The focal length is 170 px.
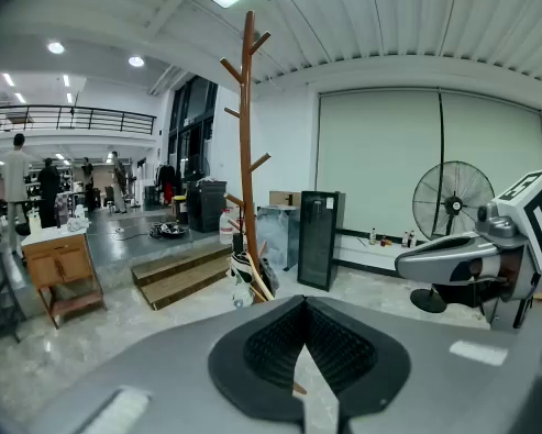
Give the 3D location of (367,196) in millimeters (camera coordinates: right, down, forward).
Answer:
(1248, -282, 1910)

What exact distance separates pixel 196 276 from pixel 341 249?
5.828 feet

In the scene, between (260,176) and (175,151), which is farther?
(175,151)

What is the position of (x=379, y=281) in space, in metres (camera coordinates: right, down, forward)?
(1.264, 0.785, 1.614)

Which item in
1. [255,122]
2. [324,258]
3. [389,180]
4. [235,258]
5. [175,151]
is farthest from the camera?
[175,151]

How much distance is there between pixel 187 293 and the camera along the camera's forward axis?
151.6cm

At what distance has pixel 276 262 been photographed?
6.901 ft

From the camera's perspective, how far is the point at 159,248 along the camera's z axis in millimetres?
1964

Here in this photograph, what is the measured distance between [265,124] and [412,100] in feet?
7.086

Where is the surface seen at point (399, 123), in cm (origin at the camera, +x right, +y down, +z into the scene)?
(154.3, -119.9, 151.2)

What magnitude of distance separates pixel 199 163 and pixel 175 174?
1684 mm

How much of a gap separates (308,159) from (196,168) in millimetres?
2919

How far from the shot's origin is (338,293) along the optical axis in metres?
1.497

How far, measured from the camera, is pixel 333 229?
143.5 cm

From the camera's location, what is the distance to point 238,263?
520mm

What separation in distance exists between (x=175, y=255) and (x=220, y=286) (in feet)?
2.412

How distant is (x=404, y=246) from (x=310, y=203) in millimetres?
1352

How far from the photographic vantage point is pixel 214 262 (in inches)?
81.12

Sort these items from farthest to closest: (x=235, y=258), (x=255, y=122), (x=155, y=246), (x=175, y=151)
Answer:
(x=175, y=151) > (x=255, y=122) > (x=155, y=246) > (x=235, y=258)

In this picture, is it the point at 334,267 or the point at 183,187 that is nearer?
the point at 334,267

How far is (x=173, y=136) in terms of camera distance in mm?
5019

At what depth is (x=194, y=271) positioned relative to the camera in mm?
1805

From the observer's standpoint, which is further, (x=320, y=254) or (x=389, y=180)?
(x=389, y=180)
